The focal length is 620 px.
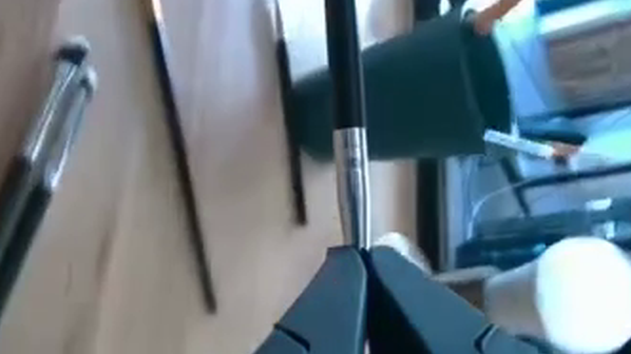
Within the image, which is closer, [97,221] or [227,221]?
[97,221]

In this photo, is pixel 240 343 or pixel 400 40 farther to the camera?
pixel 400 40

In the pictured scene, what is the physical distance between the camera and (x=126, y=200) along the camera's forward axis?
0.24 meters

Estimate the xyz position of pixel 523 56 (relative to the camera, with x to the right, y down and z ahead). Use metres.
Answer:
(1.531, -0.890, 4.504)

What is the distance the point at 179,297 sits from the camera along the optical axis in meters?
0.26

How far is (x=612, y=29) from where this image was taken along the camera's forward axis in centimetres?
465.8

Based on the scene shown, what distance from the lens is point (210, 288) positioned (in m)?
0.27

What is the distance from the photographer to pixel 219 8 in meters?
0.31

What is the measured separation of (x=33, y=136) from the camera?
0.690 feet

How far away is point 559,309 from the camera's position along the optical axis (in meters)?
0.31

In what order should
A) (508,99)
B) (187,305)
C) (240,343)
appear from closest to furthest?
(187,305) → (240,343) → (508,99)

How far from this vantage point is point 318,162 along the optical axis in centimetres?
37.0

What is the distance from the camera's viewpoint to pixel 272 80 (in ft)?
1.12

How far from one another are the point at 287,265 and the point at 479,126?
0.12 metres

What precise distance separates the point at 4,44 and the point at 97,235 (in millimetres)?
74

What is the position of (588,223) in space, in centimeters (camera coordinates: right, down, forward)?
(126.5, 21.5, 285.3)

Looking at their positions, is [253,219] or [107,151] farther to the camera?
[253,219]

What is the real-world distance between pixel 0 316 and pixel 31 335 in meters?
0.01

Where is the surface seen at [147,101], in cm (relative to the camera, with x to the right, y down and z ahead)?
(-7.1, -3.2, 25.9)

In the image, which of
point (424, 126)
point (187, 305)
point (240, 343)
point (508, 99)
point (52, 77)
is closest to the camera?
point (52, 77)

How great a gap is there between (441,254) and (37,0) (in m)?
0.34

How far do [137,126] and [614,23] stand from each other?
5.10 metres
